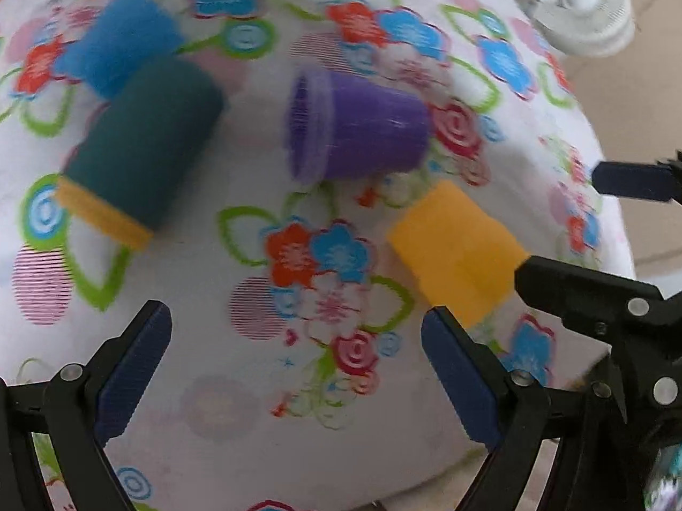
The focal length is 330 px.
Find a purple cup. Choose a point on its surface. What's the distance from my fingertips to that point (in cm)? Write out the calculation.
Where the fingertips would meet: at (293, 298), depth ≈ 13.1 cm
Purple cup: at (351, 128), depth ≈ 15.5 cm
Forward = object depth - fingertip depth = 15.5 - 13.1 = 2.4 cm
Right of the fingertips ≈ 2.8 cm
Down from the fingertips ≈ -7.6 cm
Distance = √(forward² + right² + down²) = √(2.4² + 2.8² + (-7.6)²) = 8.4 cm
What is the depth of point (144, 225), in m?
0.159
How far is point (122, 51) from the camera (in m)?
0.174
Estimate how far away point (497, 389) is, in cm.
6.4
